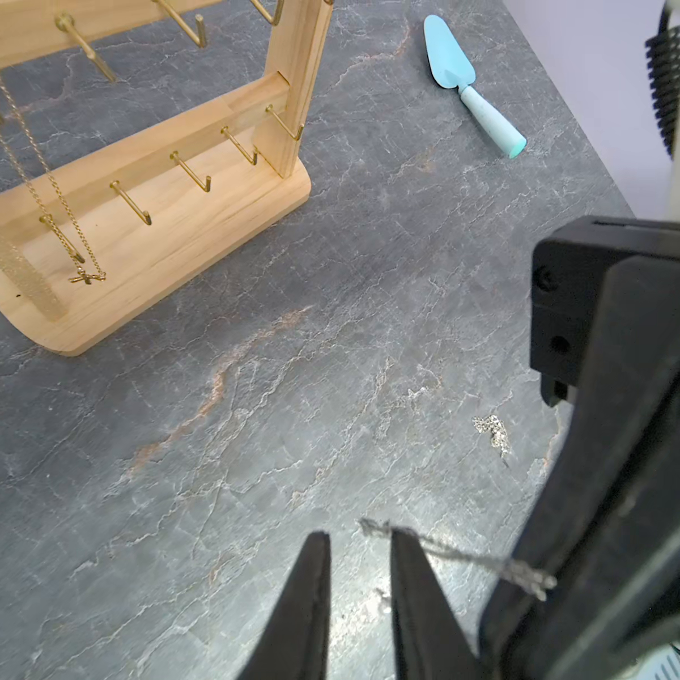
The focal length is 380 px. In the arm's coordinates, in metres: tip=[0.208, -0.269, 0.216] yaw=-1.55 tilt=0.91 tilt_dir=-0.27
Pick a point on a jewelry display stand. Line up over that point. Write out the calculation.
Jewelry display stand: at (162, 220)
Where the gripper would land: (255, 518)
Gap right in the picture ≈ -0.093 m
Gap up in the picture ≈ 0.203 m
Picture right, in the arm's axes = (cos(yaw), sin(yaw)) = (cos(-1.55), sin(-1.55)) = (0.021, -1.000)
Picture up, in the arm's axes = (-sin(yaw), cos(yaw)) = (1.000, 0.021)
Move = gap right × picture right + gap up × picture up = -0.093 × (0.021, -1.000) + 0.203 × (1.000, 0.021) = (0.201, 0.097) m
Goal = tip + move = (0.208, -0.269) + (0.201, 0.097) = (0.409, -0.172) m
Distance to move = √(0.201² + 0.097²) = 0.223 m
Already lined up (within 0.02 m)? 0.223 ≥ 0.02, so no
